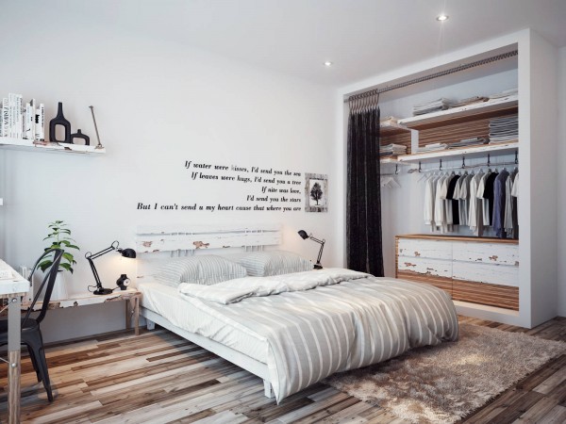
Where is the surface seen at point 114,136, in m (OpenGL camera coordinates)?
(-1.50, 0.68, -3.73)

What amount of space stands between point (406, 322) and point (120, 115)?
2968 millimetres

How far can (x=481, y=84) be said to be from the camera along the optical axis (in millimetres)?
4926

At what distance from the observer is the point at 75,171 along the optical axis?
3512 mm

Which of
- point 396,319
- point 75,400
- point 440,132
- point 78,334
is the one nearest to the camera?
point 75,400

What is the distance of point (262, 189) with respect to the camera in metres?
4.76

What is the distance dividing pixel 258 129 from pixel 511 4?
2.63m

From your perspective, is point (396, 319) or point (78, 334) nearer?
point (396, 319)

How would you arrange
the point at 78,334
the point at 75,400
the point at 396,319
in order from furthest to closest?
the point at 78,334
the point at 396,319
the point at 75,400

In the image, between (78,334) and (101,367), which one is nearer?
(101,367)

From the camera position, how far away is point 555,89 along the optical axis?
4.24 metres

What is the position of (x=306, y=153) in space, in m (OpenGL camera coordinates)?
(0.29, 0.74, -5.21)

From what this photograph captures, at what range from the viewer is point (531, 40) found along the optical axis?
3805 mm

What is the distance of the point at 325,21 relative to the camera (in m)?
3.60

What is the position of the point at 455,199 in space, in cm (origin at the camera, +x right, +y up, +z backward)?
(202, 15, -489)

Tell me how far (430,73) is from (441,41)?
69cm

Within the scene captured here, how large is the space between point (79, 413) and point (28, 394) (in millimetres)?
479

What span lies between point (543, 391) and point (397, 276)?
2.66 metres

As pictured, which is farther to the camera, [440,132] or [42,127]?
[440,132]

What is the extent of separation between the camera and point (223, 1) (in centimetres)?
327

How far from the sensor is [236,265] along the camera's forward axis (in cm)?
396

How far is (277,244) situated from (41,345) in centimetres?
287

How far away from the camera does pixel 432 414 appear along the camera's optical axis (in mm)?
2188
